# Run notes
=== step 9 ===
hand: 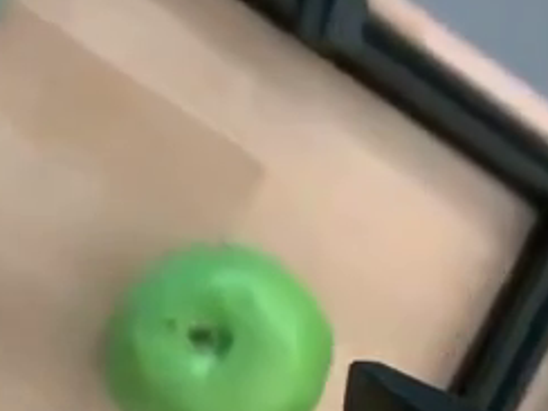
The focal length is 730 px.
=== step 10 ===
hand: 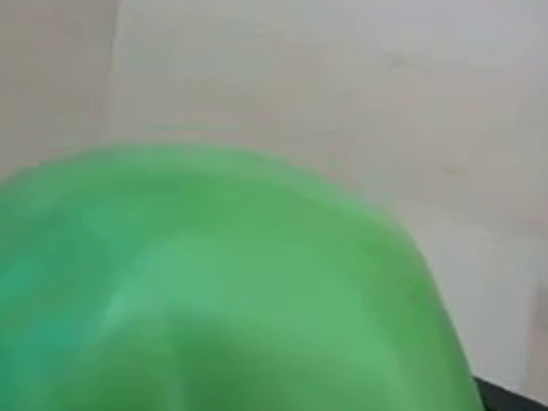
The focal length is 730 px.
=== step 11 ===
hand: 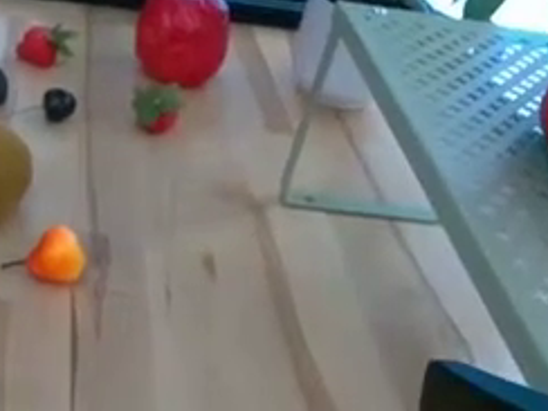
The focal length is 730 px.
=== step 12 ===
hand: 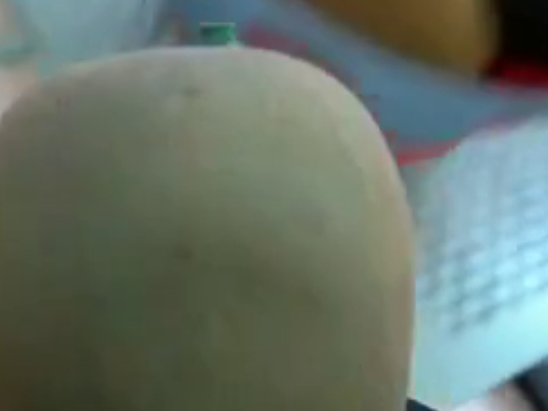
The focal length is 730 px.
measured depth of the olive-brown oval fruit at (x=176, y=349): 6.4cm
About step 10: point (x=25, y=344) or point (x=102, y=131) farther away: point (x=102, y=131)
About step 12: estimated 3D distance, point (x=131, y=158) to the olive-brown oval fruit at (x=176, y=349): 1.8cm
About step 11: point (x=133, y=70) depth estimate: 62.1cm
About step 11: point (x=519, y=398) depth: 9.8cm
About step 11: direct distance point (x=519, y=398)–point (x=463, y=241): 20.4cm
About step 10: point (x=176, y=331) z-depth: 6.6cm
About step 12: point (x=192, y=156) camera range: 6.7cm
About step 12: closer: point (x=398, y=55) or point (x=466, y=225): point (x=398, y=55)
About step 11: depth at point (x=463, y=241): 29.8cm
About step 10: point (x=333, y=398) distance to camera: 6.9cm
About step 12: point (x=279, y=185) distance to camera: 6.8cm
